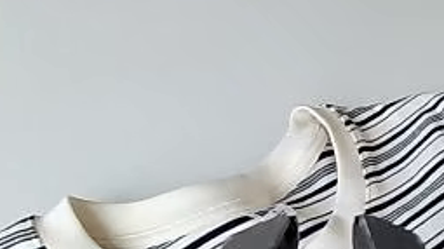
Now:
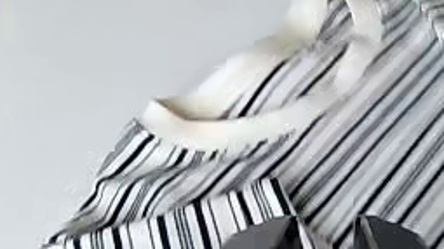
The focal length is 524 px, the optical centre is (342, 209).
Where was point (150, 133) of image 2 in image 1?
[43, 245]
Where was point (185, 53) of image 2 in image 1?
[137, 136]
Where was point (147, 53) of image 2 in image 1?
[94, 114]
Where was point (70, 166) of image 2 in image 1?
out of view
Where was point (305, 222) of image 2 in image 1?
out of view
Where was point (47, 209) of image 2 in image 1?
out of view
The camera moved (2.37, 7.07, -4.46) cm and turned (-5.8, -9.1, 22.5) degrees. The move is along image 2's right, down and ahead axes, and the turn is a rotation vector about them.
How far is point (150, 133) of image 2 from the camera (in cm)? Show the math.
Same point in image 1: (43, 245)
Lens distortion: small
Corrected for the turn = (43, 245) rotated by (5.8, 9.1, -22.5) degrees = (169, 280)
Parallax in y = 280 - 133 = 147 px
Pixels from centre = 280 - 209 = 71 px
Depth = (focal length * move down - pixels from centre * move ahead) / parallax = (524 * 7.07 - 71 * (-4.46)) / 147 = (3704.68 - (-316.66)) / 147 = 4021.34 / 147 = 27.4 cm
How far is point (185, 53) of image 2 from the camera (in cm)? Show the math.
Same point in image 1: (137, 136)
Lens distortion: small
Corrected for the turn = (137, 136) rotated by (5.8, 9.1, -22.5) degrees = (203, 153)
Parallax in y = 153 - 53 = 100 px
Pixels from centre = 153 - 209 = -56 px
Depth = (focal length * move down - pixels from centre * move ahead) / parallax = (524 * 7.07 - (-56) * (-4.46)) / 100 = (3704.68 - 249.76) / 100 = 3454.92 / 100 = 34.5 cm
